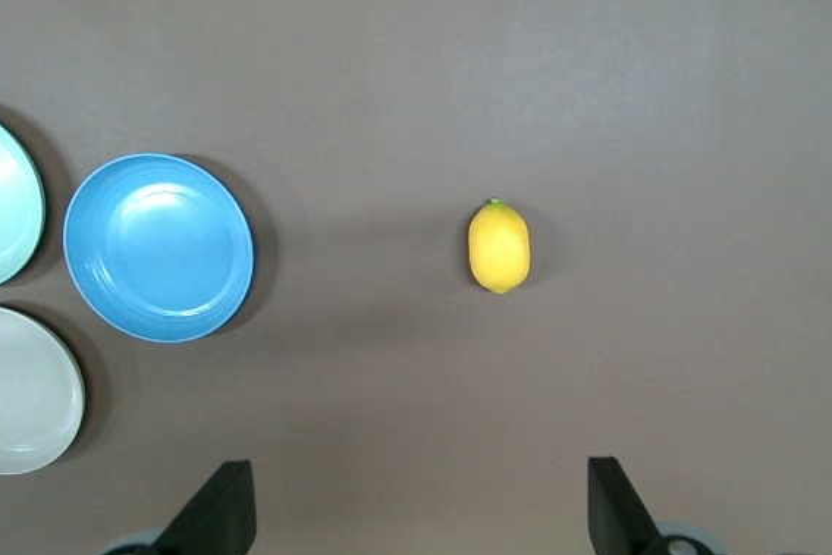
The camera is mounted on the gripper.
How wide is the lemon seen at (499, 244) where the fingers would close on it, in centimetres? approximately 6cm
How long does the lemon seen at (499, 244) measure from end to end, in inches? approximately 4in
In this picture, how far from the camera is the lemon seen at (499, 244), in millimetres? approximately 541mm
